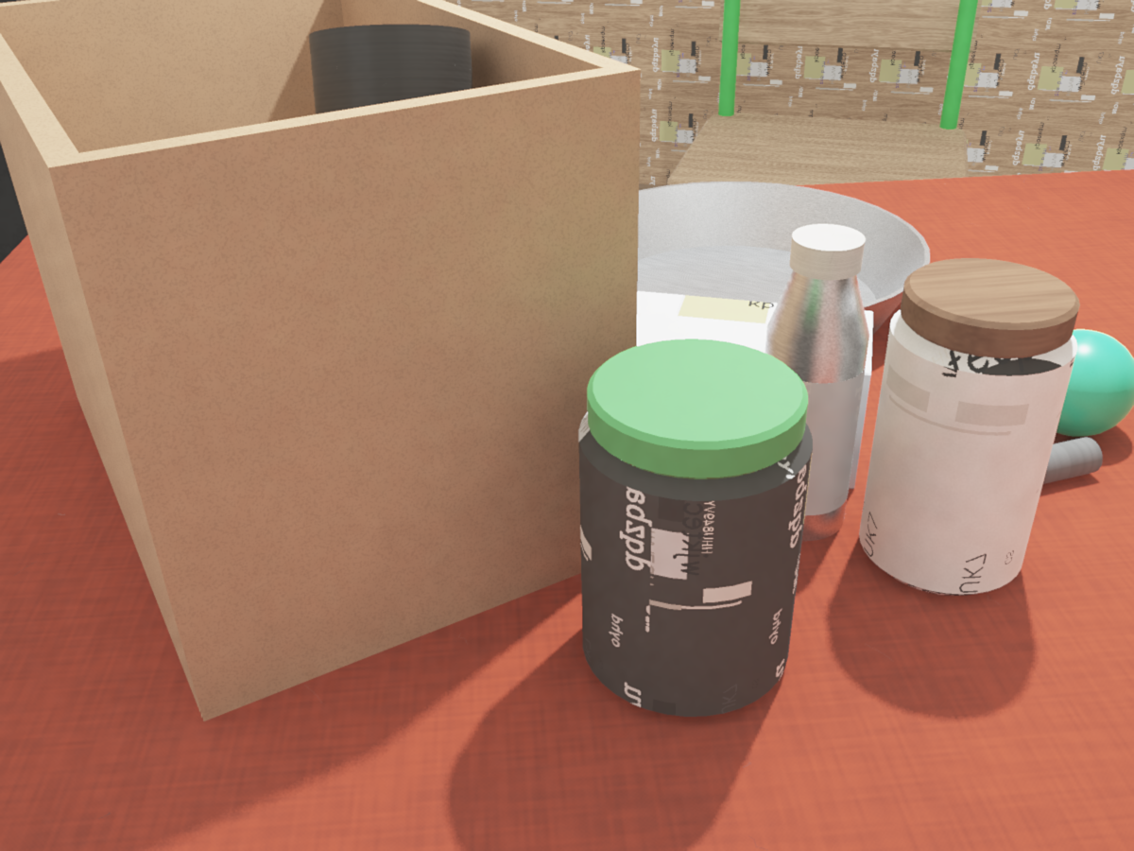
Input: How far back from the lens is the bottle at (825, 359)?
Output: Estimated at 0.453 m.
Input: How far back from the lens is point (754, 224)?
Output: Estimated at 0.804 m.
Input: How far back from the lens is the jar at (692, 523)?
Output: Estimated at 0.357 m.
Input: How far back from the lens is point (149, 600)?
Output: Estimated at 0.477 m.
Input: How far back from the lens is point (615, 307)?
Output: Estimated at 0.428 m.
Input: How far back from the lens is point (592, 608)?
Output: Estimated at 0.408 m.
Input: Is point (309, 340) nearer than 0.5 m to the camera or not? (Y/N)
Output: Y
